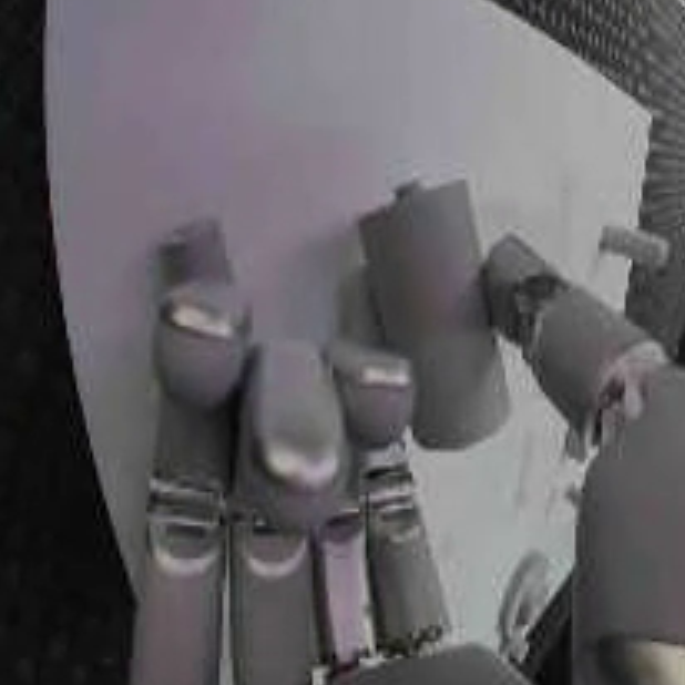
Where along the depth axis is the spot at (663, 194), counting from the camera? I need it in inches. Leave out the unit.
14.1
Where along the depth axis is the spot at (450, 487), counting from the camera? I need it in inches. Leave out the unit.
8.4
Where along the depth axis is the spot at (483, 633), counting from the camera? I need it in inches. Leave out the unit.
11.1
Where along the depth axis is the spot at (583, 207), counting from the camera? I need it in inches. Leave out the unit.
9.5
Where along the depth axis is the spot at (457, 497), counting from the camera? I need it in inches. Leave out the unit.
8.6
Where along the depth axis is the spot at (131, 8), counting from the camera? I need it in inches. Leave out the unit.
3.6
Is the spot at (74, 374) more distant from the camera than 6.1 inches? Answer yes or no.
No.
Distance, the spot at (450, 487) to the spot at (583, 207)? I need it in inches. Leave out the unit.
6.2
